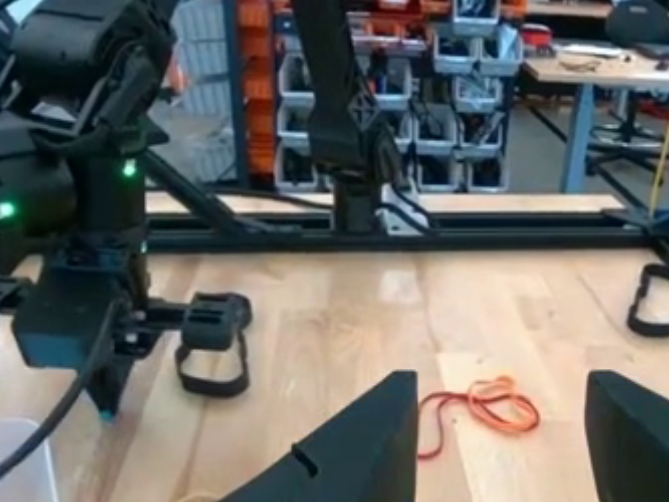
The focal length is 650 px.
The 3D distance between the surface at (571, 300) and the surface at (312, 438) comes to 24 in.
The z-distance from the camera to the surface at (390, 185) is 30 in.
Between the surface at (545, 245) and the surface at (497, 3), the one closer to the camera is the surface at (545, 245).
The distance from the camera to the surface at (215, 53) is 102 in.
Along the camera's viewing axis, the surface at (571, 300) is 25 in out.
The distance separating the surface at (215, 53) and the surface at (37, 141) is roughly 91 in.
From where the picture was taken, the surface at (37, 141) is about 16 in away.
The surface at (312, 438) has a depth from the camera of 3 in.
